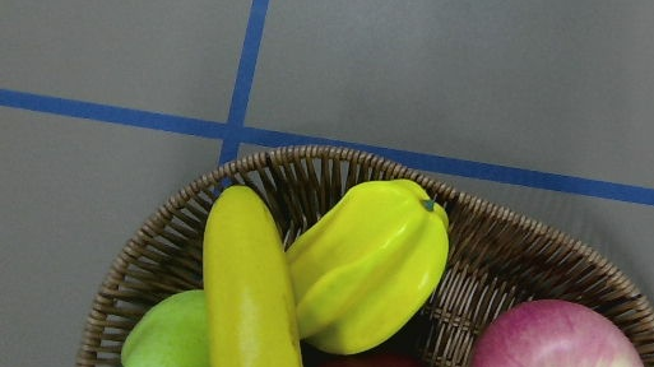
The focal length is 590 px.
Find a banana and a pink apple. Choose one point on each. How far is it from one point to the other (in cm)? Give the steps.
Banana: at (256, 363), depth ≈ 24.0 cm
Pink apple: at (551, 357), depth ≈ 25.9 cm
Offset in the image plane ≈ 12.5 cm
Depth offset = 25.9 − 24.0 = 1.9 cm
Distance = √(offset in the image plane² + depth offset²) = √(12.5² + 1.9²) = 12.6 cm
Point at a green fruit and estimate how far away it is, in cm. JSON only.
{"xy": [166, 351], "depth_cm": 26.2}
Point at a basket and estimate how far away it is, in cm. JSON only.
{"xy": [511, 259], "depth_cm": 32.5}
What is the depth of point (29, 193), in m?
0.347
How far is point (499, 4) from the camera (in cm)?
37.3
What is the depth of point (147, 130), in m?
0.354
